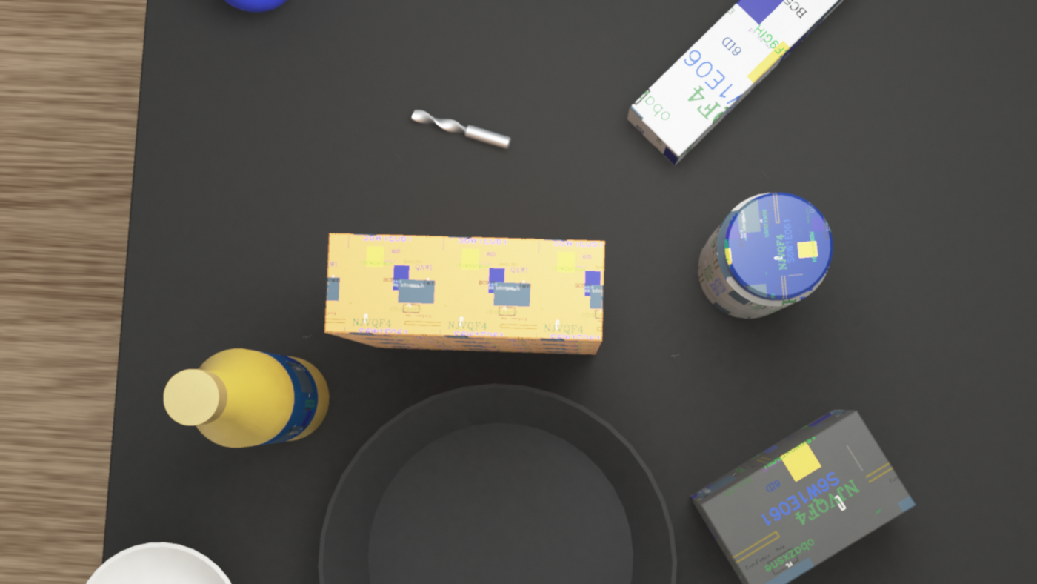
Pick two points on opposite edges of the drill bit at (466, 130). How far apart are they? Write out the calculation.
Actual size ≈ 7.3 cm
Opposite edges: (413, 114), (509, 143)
Size in the image = √((509 - 413)² + (143 - 114)²) = 100 px
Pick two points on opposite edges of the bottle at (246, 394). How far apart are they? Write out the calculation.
Actual size ≈ 5.8 cm
Opposite edges: (246, 349), (246, 446)
Size in the image = 446 - 349 = 97 px
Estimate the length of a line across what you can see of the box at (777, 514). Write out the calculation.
Actual size ≈ 12.0 cm
Opposite edges: (721, 549), (882, 452)
Size in the image = √((882 - 721)² + (549 - 452)²) = 188 px
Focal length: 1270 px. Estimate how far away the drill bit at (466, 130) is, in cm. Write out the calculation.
Depth = focal length × actual size / size in the image = 1270 × 7.3 / 100 = 92.7 cm
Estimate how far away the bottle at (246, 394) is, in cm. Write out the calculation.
Depth = focal length × actual size / size in the image = 1270 × 5.8 / 97 = 75.9 cm
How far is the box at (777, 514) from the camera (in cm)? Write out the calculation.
Depth = focal length × actual size / size in the image = 1270 × 12.0 / 188 = 81.1 cm
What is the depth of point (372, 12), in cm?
93.0
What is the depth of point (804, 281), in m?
0.757
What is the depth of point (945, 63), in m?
0.909
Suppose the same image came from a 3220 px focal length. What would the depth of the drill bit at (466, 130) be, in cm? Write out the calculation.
Depth = focal length × actual size / size in the image = 3220 × 7.3 / 100 = 235.1 cm
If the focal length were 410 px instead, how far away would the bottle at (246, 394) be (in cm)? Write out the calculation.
Depth = focal length × actual size / size in the image = 410 × 5.8 / 97 = 24.5 cm
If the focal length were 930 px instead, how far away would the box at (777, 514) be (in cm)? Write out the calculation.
Depth = focal length × actual size / size in the image = 930 × 12.0 / 188 = 59.4 cm
